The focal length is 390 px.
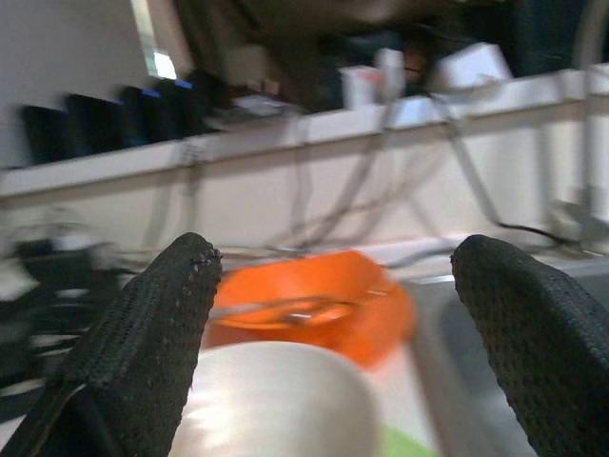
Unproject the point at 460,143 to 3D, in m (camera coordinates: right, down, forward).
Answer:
(0.215, -0.128, 0.539)

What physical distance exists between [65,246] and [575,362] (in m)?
0.640

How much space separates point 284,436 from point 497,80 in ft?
1.561

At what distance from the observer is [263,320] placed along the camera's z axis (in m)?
0.370

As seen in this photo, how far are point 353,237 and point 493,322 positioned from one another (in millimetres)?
506

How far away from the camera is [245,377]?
0.252 metres

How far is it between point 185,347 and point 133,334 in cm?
1.7

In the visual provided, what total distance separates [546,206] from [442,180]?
151 millimetres

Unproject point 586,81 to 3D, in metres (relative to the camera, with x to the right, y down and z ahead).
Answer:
(0.350, -0.193, 0.478)

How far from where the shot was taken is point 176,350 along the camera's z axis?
0.073 metres

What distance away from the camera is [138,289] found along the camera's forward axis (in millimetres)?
73

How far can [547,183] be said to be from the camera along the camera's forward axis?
538mm

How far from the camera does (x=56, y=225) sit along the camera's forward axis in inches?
24.97

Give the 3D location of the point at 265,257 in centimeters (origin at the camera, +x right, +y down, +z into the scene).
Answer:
(-6.1, 3.4, 58.0)

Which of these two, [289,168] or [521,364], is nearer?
[521,364]

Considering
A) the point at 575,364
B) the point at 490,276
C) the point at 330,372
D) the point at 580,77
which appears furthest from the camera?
the point at 580,77

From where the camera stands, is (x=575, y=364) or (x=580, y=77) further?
(x=580, y=77)

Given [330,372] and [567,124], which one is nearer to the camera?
[330,372]

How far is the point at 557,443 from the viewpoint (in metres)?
0.065

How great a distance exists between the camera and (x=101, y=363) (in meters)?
0.058

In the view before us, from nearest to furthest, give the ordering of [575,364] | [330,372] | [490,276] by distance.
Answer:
1. [575,364]
2. [490,276]
3. [330,372]

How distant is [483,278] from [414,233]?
50.4 cm

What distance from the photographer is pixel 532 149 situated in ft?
1.742
